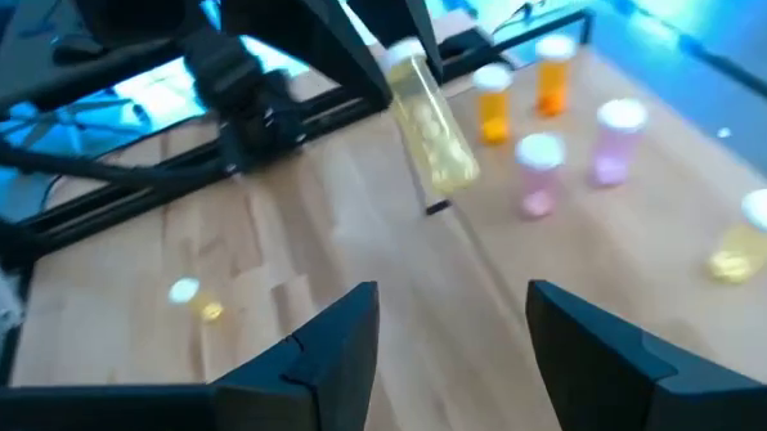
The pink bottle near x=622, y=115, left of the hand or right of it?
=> right
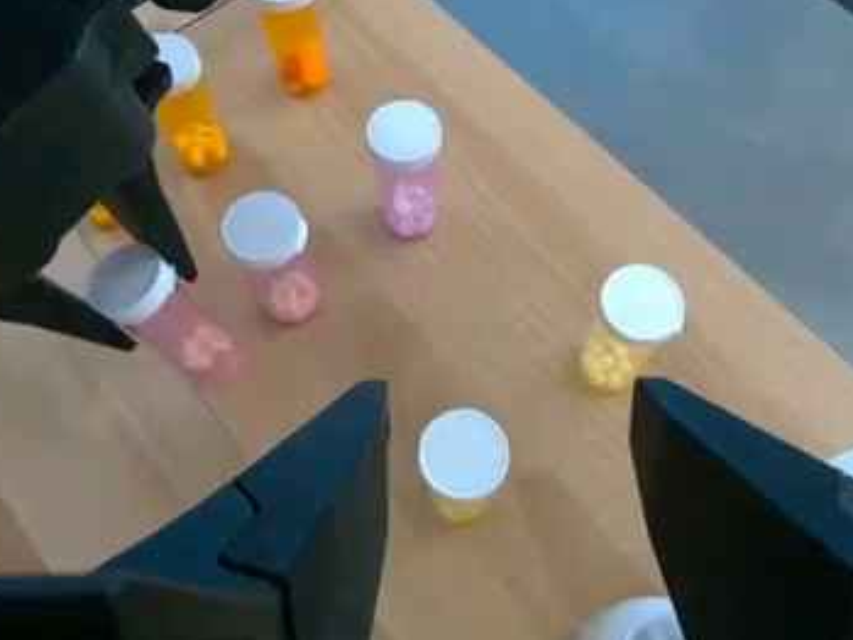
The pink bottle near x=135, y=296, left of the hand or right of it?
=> left
